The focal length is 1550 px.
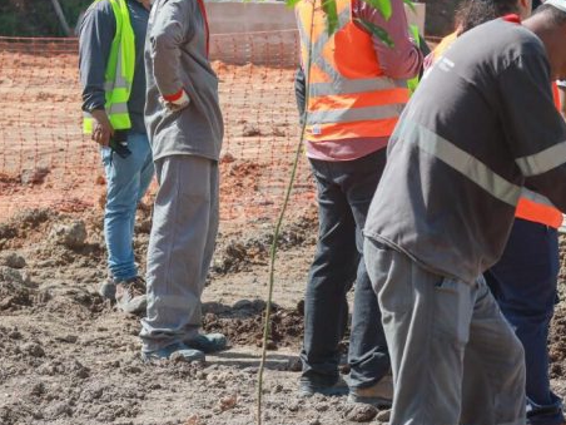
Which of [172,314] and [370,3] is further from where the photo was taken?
[172,314]

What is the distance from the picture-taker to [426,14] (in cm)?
2575

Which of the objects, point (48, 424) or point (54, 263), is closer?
point (48, 424)

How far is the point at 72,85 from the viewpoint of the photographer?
765 inches

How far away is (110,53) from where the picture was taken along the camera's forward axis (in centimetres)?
824

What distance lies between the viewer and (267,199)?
12.1 meters

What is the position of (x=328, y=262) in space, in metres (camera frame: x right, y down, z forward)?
(0.20, 0.21, 6.64)

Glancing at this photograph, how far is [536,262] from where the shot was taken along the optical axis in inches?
220

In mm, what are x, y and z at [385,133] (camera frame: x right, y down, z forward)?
(414, -320, 6259)

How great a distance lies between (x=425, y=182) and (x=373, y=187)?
2159mm

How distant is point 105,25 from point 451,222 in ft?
14.3

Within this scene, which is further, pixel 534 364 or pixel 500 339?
pixel 534 364

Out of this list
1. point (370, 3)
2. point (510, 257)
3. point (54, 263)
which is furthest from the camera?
point (54, 263)

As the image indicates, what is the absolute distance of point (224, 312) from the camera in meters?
8.48

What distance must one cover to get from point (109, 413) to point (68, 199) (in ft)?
19.3

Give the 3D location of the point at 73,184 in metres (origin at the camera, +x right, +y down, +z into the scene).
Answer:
(-1.74, -0.23, 13.03)

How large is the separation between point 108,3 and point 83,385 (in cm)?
225

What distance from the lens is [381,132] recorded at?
626cm

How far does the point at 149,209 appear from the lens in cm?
1110

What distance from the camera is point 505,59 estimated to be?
3988 millimetres

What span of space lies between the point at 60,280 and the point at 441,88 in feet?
18.2

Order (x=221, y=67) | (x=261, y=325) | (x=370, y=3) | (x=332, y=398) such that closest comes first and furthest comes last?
(x=370, y=3), (x=332, y=398), (x=261, y=325), (x=221, y=67)

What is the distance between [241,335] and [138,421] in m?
1.53
